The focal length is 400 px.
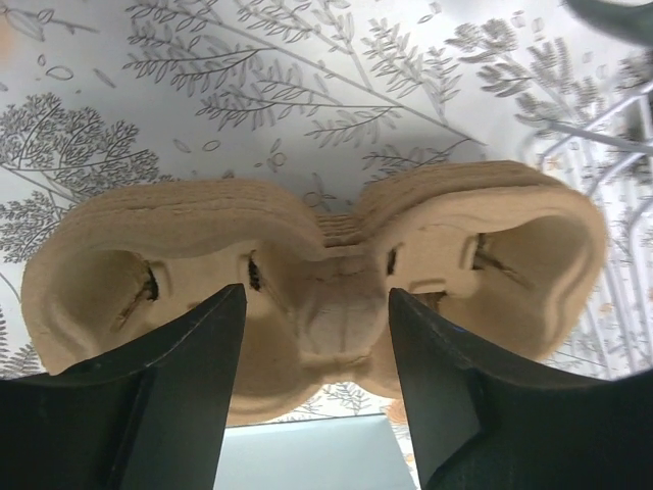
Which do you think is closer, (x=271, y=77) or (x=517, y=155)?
(x=271, y=77)

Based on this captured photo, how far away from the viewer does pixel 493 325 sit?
0.189m

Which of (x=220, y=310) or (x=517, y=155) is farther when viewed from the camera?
(x=517, y=155)

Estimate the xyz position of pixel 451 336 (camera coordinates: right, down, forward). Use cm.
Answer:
(3.2, 2.1, 9.5)

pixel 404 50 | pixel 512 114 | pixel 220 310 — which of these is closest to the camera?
pixel 220 310

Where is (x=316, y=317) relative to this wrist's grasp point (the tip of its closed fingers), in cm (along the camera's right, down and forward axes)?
(0.1, 0.7, -0.2)

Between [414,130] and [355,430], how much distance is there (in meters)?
0.234

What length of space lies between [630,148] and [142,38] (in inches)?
9.94

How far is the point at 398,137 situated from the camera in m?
0.190

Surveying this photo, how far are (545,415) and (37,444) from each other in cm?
6.2

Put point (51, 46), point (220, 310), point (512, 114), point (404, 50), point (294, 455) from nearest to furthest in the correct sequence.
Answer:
point (220, 310) → point (51, 46) → point (404, 50) → point (512, 114) → point (294, 455)

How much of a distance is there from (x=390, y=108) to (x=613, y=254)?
0.656 feet

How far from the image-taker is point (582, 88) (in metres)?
0.196

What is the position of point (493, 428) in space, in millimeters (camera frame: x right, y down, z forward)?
(28, 28, 63)

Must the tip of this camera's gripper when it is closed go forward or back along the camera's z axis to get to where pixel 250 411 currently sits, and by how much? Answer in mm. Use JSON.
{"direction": "forward", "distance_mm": 22}

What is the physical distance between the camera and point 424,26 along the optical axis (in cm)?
16.6

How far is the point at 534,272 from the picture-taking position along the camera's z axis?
168mm

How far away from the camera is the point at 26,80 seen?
147 mm

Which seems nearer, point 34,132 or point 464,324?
point 34,132

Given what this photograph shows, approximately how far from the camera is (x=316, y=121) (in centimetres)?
17.8

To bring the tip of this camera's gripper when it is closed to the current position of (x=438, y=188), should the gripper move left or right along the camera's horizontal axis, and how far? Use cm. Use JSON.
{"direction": "right", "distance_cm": 4.2}

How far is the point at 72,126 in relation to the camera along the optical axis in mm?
158

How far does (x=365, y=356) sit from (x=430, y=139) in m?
0.107

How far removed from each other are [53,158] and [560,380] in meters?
0.187

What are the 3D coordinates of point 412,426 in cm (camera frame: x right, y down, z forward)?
(2.7, 5.1, 11.4)

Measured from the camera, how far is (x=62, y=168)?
0.166m

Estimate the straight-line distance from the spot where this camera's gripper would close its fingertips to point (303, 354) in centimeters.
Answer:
3.1
